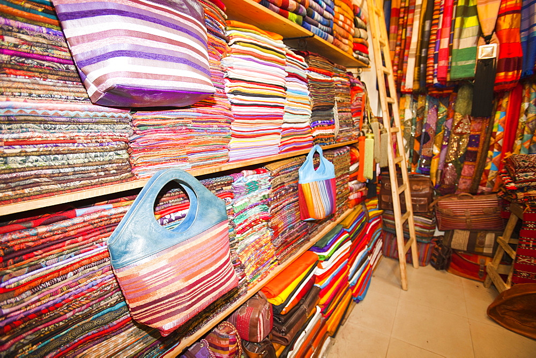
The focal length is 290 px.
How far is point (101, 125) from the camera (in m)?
0.642
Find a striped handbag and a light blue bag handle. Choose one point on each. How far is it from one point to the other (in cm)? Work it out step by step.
Striped handbag: pixel (172, 254), depth ≈ 64.5 cm
Light blue bag handle: pixel (147, 228), depth ≈ 63.2 cm
Difference in the image plane ≈ 8.0 cm
Depth difference = 64.5 - 63.2 = 1.3 cm
Distance = √(difference in the image plane² + depth difference²) = √(8.0² + 1.3²) = 8.1 cm
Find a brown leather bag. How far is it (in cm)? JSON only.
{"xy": [417, 194], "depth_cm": 209.0}
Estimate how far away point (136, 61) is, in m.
0.574
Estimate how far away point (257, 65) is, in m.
0.932
